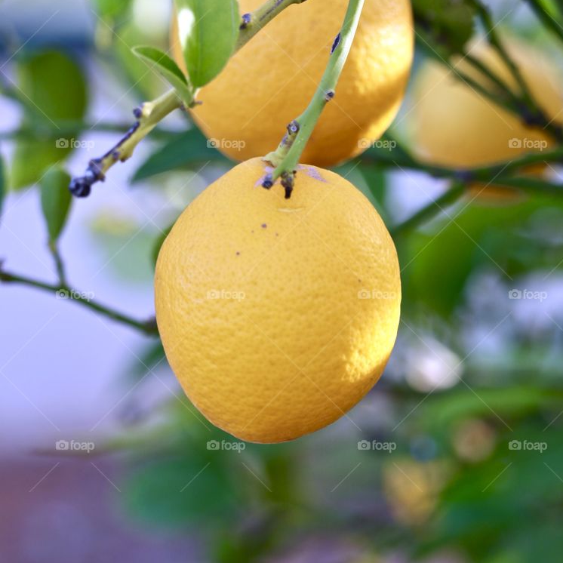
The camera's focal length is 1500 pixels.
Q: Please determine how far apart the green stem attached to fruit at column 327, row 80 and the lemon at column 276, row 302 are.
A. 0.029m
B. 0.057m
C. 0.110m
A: B. 0.057m
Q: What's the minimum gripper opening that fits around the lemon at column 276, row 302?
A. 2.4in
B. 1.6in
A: A. 2.4in
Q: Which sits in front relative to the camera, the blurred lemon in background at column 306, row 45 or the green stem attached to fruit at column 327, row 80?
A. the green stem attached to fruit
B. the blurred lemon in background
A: A. the green stem attached to fruit
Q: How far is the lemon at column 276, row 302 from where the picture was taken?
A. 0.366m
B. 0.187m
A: A. 0.366m
